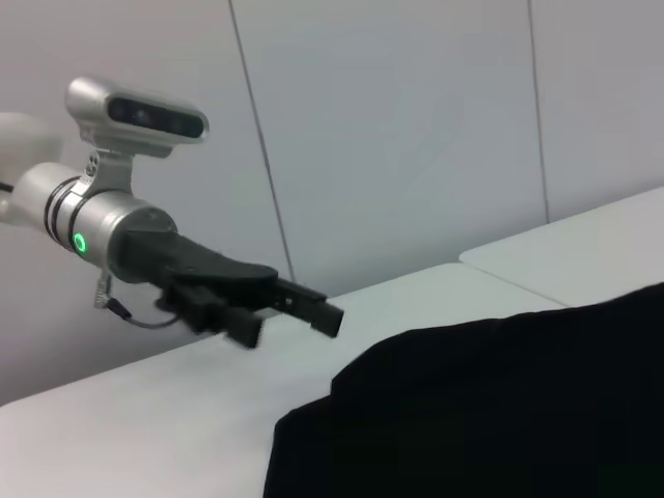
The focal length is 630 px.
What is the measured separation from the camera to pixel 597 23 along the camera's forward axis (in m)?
0.903

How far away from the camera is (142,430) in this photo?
59.3 cm

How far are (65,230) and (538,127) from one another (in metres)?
0.687

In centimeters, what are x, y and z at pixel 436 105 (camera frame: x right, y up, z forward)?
(13.6, 20.2, 87.4)

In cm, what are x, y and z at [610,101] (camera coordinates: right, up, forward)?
(40.5, 22.3, 94.5)

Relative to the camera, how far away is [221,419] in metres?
0.582

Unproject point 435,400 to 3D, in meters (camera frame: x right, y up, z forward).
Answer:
(0.081, -0.125, 0.524)

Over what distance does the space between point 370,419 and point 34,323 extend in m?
0.497

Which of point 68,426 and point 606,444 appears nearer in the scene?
point 606,444

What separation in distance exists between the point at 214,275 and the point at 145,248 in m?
0.062

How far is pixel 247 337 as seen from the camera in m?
0.411

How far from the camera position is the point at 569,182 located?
966 millimetres

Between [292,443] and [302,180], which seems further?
[302,180]

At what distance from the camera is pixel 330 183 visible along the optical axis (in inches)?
34.10

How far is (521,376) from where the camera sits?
536mm

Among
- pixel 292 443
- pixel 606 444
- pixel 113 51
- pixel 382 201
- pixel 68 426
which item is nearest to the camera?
pixel 606 444

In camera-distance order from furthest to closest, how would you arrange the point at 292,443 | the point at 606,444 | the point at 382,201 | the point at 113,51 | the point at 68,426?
1. the point at 382,201
2. the point at 113,51
3. the point at 68,426
4. the point at 292,443
5. the point at 606,444

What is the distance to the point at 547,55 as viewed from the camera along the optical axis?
2.939 ft

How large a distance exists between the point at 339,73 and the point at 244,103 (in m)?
0.132

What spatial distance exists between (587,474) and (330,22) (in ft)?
2.010

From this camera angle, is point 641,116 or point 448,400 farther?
point 641,116

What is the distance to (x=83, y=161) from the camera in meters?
0.773

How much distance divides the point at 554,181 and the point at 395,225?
0.259 metres
